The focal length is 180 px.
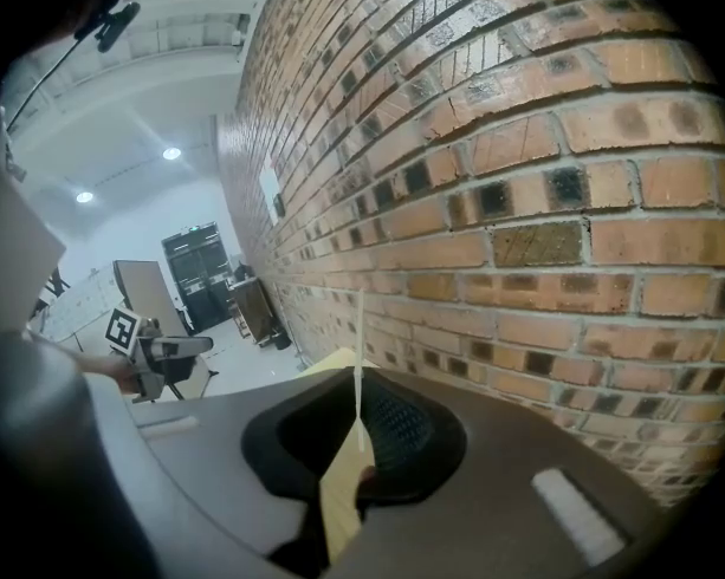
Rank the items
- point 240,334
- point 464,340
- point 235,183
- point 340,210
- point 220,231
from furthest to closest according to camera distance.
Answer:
1. point 220,231
2. point 240,334
3. point 235,183
4. point 340,210
5. point 464,340

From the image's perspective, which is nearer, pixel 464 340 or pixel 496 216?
pixel 496 216

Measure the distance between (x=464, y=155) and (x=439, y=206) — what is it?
7.9cm

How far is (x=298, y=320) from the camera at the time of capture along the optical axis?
1.40 meters

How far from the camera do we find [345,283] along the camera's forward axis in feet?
1.80

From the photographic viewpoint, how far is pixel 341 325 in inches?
28.30

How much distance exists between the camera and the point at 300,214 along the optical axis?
0.60m

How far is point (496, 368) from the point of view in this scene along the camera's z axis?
26.2cm

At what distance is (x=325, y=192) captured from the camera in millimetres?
428

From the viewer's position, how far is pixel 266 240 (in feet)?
3.99

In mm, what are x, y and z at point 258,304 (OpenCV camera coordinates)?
(-1612, 241, 2534)

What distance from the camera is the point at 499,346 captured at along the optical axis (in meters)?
0.24

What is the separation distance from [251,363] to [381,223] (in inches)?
112.72

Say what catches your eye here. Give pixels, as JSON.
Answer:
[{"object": "thin white printed card", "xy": [357, 364]}]

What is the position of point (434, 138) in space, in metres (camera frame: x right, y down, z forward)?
(0.101, -0.208, 0.190)

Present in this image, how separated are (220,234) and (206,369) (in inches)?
165.71

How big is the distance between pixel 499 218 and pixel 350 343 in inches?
26.18

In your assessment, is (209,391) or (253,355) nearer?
(209,391)
